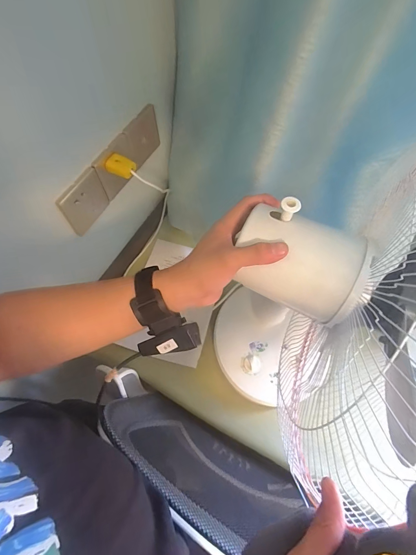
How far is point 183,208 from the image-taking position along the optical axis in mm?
688

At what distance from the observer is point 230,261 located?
322mm

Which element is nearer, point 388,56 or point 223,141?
point 388,56

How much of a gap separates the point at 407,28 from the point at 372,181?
190mm

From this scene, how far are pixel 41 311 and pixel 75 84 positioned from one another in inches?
9.57

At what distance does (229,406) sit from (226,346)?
11.3cm

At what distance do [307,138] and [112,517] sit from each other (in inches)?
20.05

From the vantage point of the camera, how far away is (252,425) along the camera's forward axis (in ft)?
1.931

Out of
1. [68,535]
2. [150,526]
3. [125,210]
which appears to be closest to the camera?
[68,535]

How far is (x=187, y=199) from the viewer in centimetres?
67.1

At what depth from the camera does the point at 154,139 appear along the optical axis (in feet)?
1.963

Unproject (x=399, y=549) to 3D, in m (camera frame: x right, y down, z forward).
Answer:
(0.109, 0.154, 0.177)

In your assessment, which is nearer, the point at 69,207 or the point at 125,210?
the point at 69,207

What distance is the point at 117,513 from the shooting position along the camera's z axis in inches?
11.04

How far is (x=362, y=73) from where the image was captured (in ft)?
1.257

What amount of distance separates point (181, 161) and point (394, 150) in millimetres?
372

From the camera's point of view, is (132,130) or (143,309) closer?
(143,309)

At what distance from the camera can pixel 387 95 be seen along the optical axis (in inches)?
15.74

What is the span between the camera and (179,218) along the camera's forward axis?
2.328ft

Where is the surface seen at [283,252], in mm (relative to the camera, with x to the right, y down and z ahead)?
(74, -25, 306)

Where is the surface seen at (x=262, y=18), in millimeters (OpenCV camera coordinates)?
(64, -302, 365)

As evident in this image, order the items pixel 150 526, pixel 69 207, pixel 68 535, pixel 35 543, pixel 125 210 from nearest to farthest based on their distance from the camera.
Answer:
1. pixel 35 543
2. pixel 68 535
3. pixel 150 526
4. pixel 69 207
5. pixel 125 210

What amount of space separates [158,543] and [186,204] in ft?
1.842
